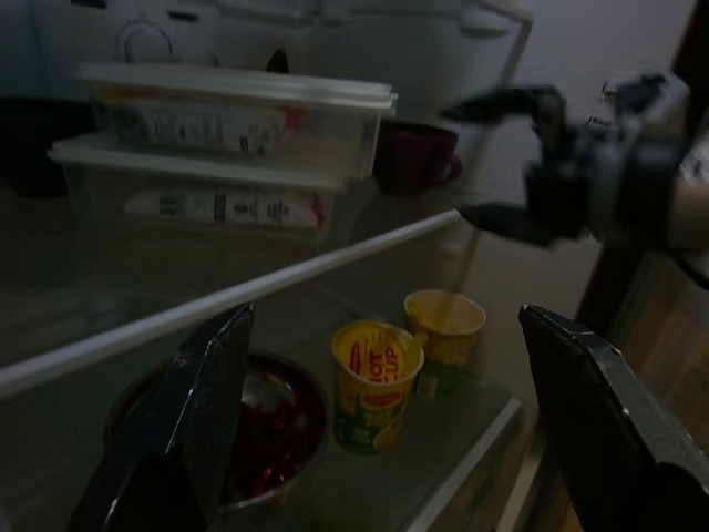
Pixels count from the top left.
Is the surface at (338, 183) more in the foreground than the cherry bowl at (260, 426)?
Yes.

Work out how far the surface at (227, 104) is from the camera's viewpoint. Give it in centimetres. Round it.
Approximately 26 cm.

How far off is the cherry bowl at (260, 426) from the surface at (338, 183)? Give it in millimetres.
Approximately 235 mm.

